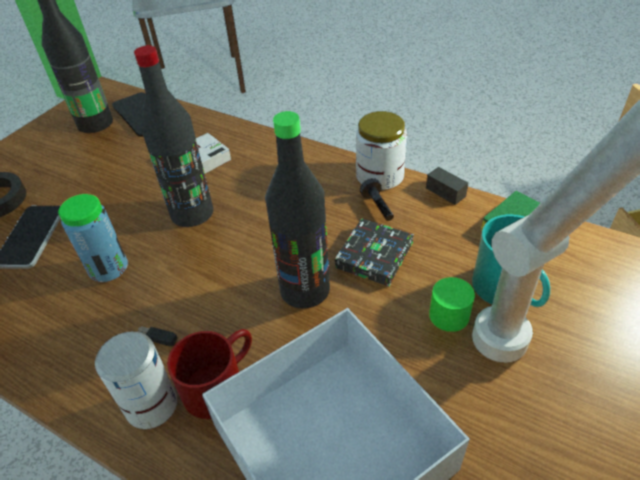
estimated width of the block near [447, 185]:
4.2 centimetres.
object length the block near [447, 185]:
7.5 centimetres.
camera range to the jar near [381, 148]:
92.3 centimetres.
the bottle near [172, 146] breadth:
7.1 centimetres.
